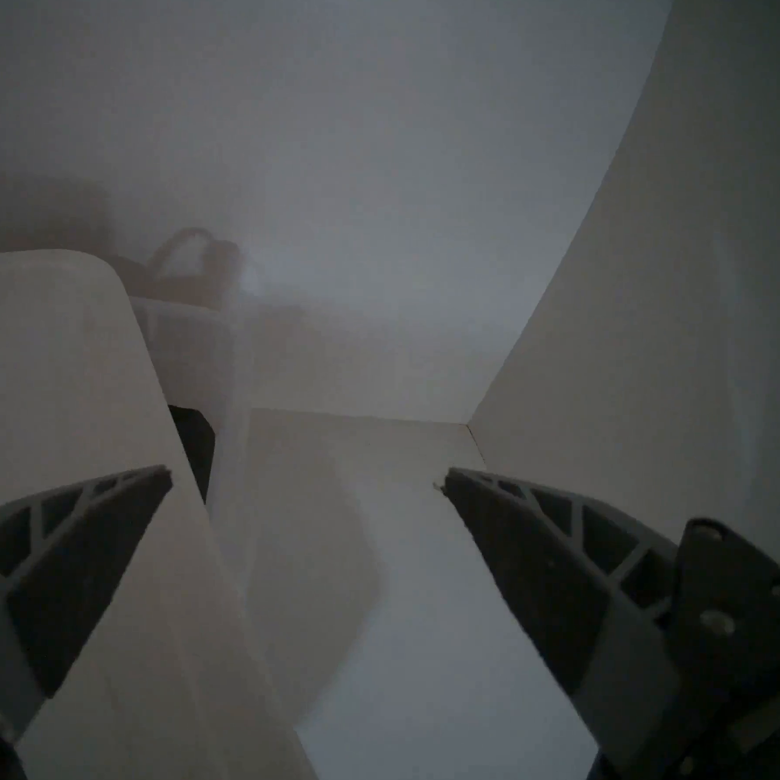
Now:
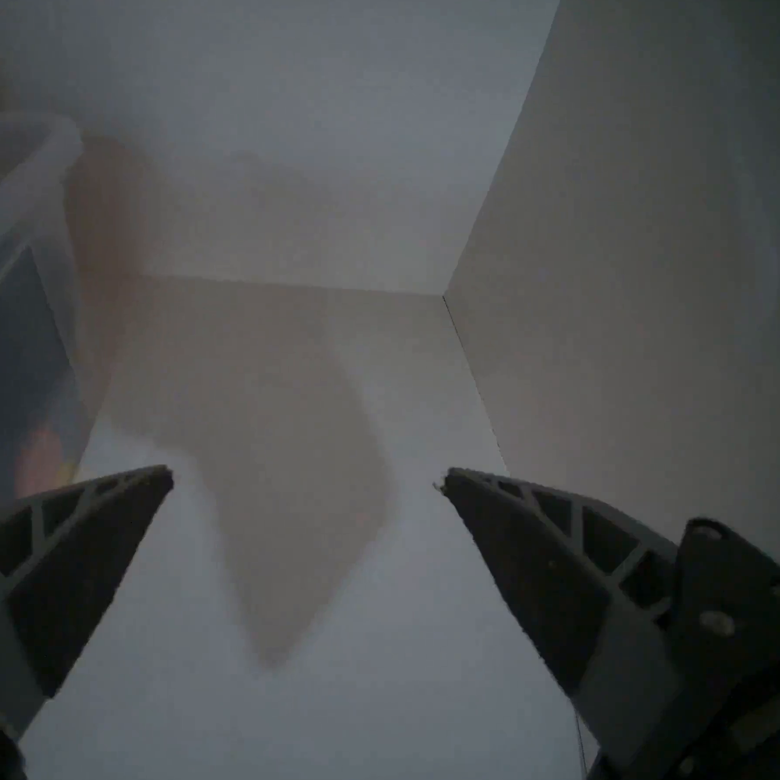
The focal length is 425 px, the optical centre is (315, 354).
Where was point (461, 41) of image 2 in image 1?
[510, 237]
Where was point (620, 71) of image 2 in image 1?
[643, 283]
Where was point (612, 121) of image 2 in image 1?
[633, 321]
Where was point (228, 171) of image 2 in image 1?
[306, 325]
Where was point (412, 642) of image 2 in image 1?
[489, 733]
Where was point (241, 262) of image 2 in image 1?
[300, 394]
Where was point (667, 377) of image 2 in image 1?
[676, 522]
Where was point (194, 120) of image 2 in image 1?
[286, 285]
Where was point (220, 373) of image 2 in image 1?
[296, 503]
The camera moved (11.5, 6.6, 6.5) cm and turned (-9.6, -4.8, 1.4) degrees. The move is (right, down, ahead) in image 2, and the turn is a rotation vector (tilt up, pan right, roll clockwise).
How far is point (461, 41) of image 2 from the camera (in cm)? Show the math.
Match in image 1: (510, 237)
Lens distortion: too large to triangulate
Estimated depth ≈ 32.8 cm
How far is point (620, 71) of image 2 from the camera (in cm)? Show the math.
Match in image 1: (643, 283)
Lens distortion: too large to triangulate
Estimated depth ≈ 24.5 cm
